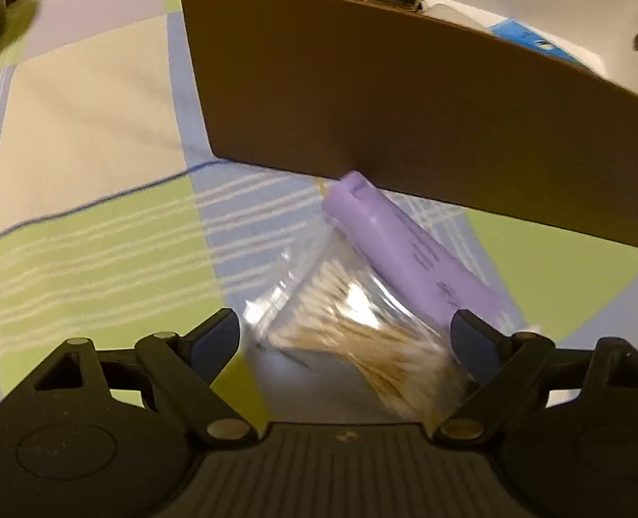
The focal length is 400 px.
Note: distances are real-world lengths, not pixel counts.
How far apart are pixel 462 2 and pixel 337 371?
0.353 metres

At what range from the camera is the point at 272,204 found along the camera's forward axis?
8.56 inches

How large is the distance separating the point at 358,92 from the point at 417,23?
0.044 meters

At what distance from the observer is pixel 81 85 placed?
0.238 metres

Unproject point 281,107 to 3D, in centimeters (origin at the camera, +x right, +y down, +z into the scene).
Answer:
(-1.8, -7.0, 17.6)

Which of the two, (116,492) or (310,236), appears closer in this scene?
(116,492)

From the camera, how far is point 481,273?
213mm

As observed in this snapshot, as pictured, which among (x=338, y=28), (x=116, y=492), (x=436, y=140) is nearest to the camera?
(x=116, y=492)

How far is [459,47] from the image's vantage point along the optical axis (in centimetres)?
12.5

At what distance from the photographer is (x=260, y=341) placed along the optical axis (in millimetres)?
189

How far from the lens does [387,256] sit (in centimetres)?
19.3

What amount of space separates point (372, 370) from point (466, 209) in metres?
0.112

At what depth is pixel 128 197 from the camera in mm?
211

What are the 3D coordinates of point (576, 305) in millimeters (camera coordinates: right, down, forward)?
(157, 33, 209)

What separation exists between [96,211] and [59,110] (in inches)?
3.90

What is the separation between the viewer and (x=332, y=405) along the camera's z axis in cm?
18.1

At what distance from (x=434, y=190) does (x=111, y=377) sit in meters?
0.186

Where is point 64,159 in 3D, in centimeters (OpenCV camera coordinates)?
(-16.7, -5.9, 21.6)

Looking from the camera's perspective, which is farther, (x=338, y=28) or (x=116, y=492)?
(x=338, y=28)

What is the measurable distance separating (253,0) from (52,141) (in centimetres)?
18.6

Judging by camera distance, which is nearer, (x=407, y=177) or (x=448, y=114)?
(x=448, y=114)

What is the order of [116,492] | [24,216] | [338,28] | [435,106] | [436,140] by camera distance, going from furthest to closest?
[24,216], [436,140], [435,106], [338,28], [116,492]

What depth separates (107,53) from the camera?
252 mm
